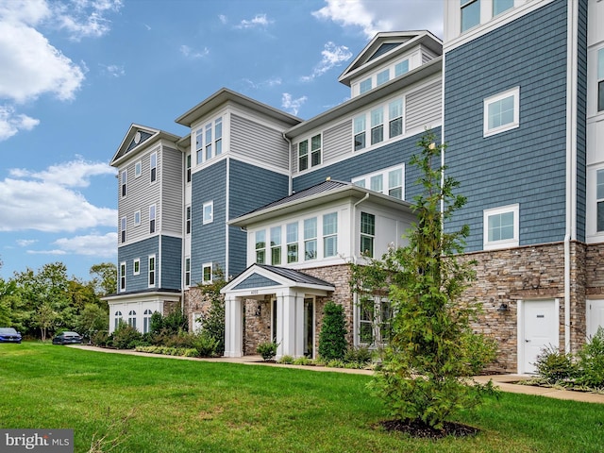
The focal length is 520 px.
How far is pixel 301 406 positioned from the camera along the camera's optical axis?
7805 millimetres

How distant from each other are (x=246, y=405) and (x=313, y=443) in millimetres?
2279

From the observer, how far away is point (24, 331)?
37969 millimetres

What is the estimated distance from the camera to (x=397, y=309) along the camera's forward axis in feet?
21.8

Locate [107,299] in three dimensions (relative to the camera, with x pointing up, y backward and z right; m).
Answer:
(-4.29, -30.67, -11.42)

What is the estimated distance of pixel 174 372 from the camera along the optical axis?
12.2m

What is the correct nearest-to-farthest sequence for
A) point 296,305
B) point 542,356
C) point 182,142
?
point 542,356 → point 296,305 → point 182,142

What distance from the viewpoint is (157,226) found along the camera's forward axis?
27.4 metres

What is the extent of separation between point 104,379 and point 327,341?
277 inches

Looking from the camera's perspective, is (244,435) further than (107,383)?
No

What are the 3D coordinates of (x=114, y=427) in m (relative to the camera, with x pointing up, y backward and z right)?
(-2.41, -6.29, -2.25)

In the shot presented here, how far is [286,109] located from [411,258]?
61.5ft

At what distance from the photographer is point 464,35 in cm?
1548

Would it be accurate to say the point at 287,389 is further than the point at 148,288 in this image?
No

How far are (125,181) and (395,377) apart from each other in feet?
92.6

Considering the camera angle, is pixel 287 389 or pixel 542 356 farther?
pixel 542 356

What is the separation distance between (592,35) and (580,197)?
4.27 metres

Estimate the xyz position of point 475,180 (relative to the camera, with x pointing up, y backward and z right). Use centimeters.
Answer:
(130, -1485, 491)

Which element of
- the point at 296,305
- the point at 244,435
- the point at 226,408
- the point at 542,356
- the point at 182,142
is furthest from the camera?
the point at 182,142

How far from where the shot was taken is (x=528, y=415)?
24.2 ft

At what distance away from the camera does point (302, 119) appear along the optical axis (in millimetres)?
24766

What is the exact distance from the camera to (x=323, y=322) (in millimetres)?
16203

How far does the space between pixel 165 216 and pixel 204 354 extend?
10.8 metres
